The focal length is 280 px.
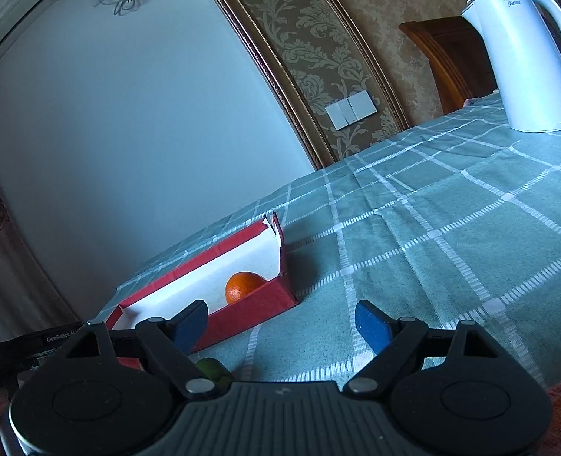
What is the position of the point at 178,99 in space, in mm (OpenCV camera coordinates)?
(-355, -451, 848)

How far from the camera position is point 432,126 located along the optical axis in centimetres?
54.9

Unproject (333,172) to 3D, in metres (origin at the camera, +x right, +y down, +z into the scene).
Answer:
(0.119, -0.124, 0.606)

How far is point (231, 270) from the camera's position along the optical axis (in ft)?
1.252

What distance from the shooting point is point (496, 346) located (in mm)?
62

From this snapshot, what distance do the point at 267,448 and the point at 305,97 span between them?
36.55 inches

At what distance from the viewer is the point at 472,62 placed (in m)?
0.806

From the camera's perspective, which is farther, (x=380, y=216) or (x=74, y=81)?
(x=74, y=81)

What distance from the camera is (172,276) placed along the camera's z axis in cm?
41.9

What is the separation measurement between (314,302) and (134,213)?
0.905 metres

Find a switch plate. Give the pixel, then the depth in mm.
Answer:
[350, 109], 861 mm

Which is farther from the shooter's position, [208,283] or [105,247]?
[105,247]

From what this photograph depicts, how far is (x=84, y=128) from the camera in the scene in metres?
0.817

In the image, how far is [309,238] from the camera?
0.356 m

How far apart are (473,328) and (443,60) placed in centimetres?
113.4

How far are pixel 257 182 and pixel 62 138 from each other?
0.824 metres

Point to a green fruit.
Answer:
(210, 369)

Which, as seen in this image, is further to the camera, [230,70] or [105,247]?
[105,247]

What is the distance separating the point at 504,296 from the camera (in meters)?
0.126

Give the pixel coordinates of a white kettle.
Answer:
[525, 61]
